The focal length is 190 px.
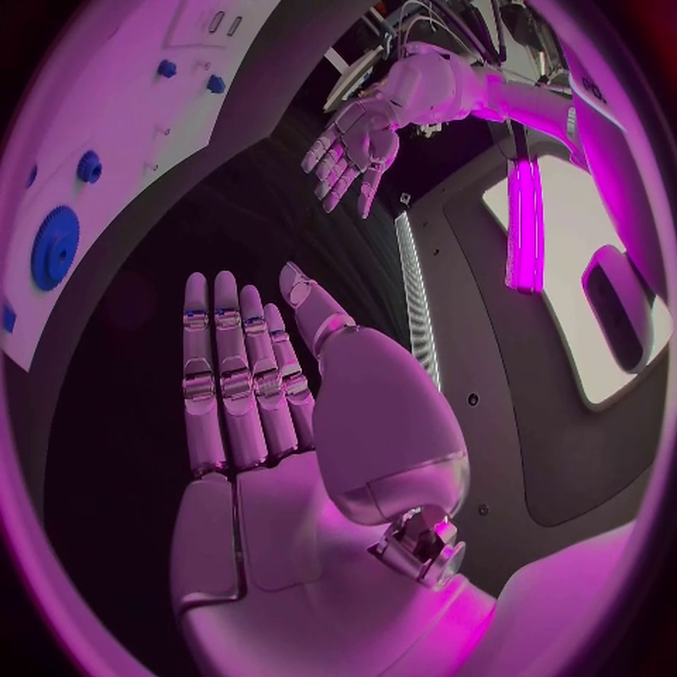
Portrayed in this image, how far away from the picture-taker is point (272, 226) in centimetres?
78.3

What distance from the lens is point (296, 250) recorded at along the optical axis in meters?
0.862

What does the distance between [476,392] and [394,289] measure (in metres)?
1.030

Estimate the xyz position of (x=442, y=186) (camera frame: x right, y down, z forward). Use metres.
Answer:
(1.685, -1.891, 2.338)

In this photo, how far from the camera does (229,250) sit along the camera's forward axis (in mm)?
587

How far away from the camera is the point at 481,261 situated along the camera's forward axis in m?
1.401

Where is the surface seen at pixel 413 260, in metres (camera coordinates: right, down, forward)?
(1.019, -0.796, 2.235)

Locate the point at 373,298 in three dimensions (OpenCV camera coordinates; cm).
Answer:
(27.5, -22.5, 132.1)

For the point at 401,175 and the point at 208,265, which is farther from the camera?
the point at 401,175

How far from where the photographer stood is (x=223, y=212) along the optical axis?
597 mm

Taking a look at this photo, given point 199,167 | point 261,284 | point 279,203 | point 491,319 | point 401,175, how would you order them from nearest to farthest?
point 199,167
point 261,284
point 279,203
point 491,319
point 401,175

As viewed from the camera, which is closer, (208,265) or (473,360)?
(208,265)

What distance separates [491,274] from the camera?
4.177ft

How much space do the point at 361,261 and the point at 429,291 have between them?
0.918 meters

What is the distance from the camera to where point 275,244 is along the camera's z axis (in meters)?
0.768

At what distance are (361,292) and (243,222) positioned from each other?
79.2cm

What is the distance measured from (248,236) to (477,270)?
1818 millimetres

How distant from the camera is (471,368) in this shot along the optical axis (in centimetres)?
117.2

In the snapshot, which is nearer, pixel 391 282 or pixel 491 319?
pixel 491 319

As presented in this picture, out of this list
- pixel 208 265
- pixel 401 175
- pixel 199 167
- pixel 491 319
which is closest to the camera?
pixel 199 167

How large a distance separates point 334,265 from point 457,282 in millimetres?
1274

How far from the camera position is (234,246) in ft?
1.991

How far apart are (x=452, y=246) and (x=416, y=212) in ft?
3.988
